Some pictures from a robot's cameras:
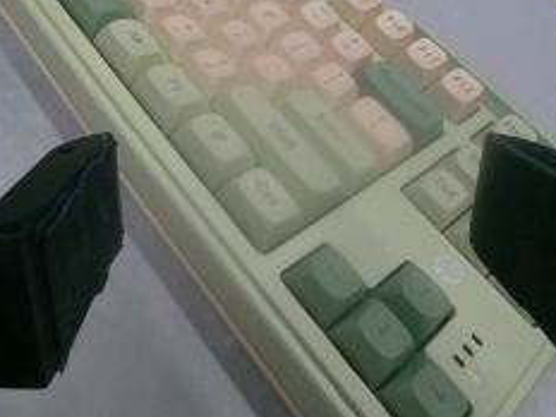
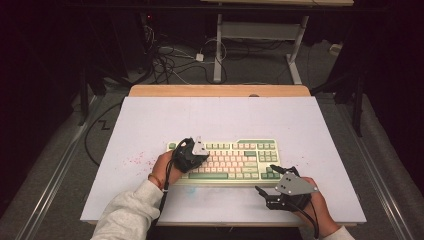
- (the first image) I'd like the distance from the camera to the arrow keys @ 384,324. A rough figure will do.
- 5 inches
